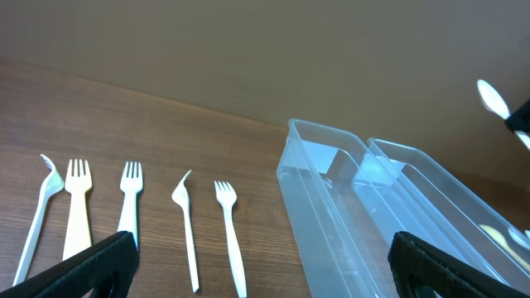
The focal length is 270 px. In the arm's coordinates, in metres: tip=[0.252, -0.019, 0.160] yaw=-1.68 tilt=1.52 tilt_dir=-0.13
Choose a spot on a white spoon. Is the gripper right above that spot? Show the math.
White spoon: pixel (493, 103)
Where the gripper would land: below the picture
Error right in the picture ≈ 0.293 m
Error up in the picture ≈ 0.264 m
Picture right, in the arm's axes = (cos(yaw), sin(yaw)) = (cos(-1.68), sin(-1.68)) = (-0.109, -0.994)
Picture up, in the arm's axes = (-sin(yaw), cos(yaw)) = (0.994, -0.109)
Move = error right × picture right + error up × picture up = 0.293 × (-0.109, -0.994) + 0.264 × (0.994, -0.109) = (0.230, -0.320) m
Target = tip + move = (0.252, -0.019) + (0.230, -0.320) = (0.482, -0.339) m
Distance to move = √(0.230² + (-0.320)²) = 0.394 m
Lined up (within 0.02 m)? 0.394 ≥ 0.02, so no
